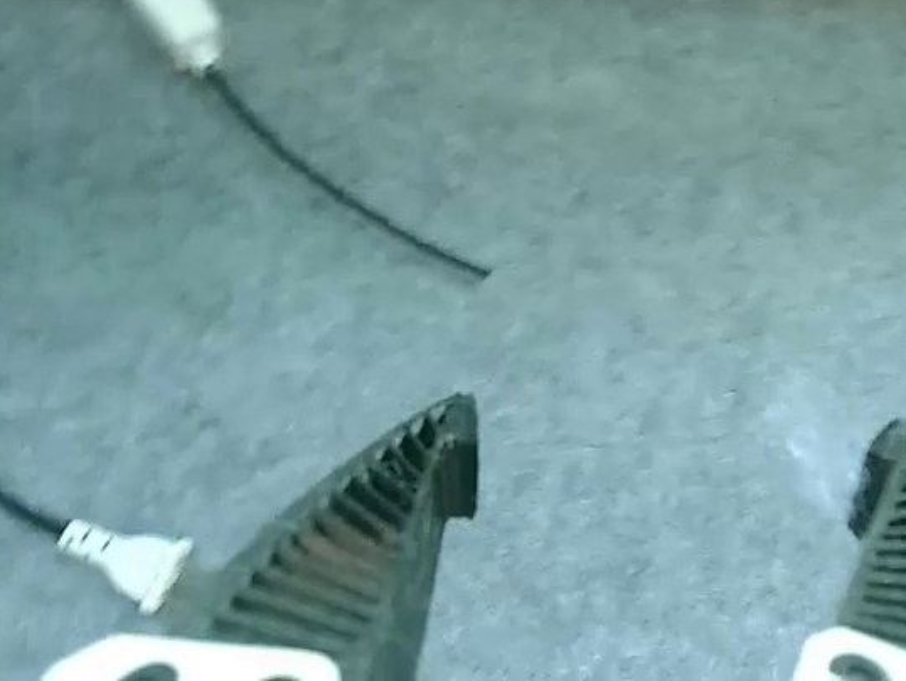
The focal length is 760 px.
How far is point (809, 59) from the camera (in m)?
0.367
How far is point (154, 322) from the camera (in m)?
0.275
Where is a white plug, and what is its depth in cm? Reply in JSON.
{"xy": [143, 563], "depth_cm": 25.4}
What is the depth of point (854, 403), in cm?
34.2
